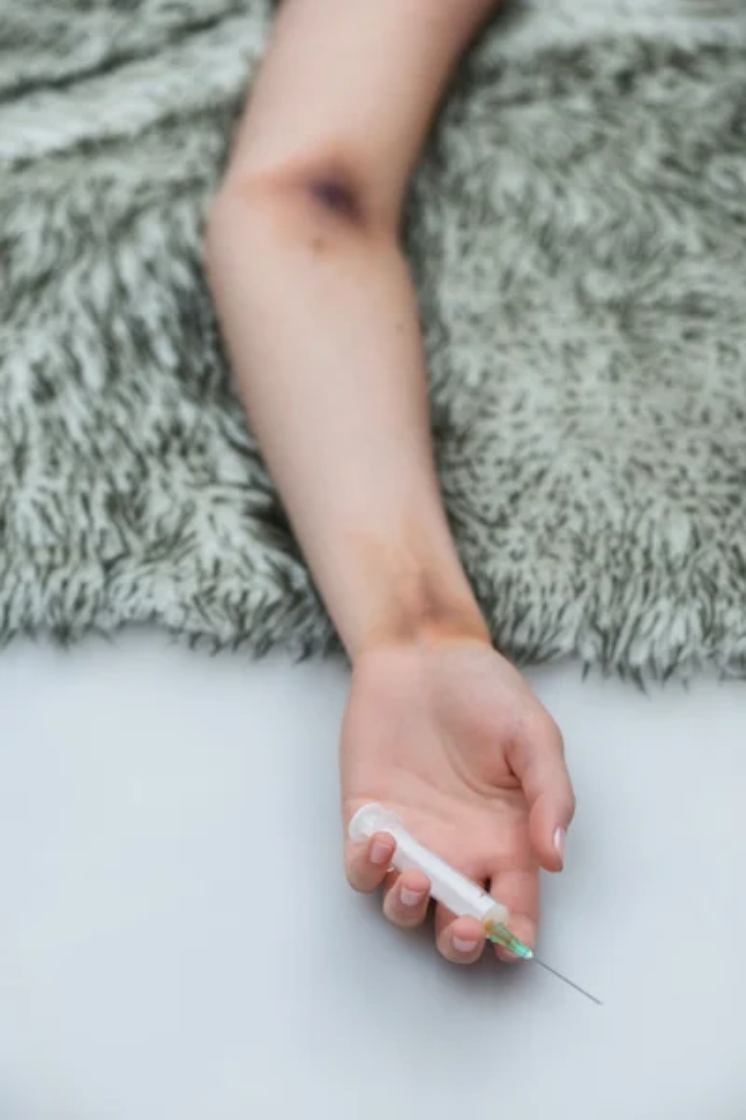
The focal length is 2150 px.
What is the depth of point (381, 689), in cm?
86.0
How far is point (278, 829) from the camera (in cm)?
85.0
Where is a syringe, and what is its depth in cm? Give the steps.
Location: (448, 883)
Edges: (359, 809), (599, 1003)
Span in pixels = sqrt((599 - 359)^2 + (1003 - 809)^2) = 309 px
Real span: about 11.5 cm
Distance = focal length * real span / span in pixels = 2150 * 11.5 / 309 = 80.0 cm
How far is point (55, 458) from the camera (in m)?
0.942
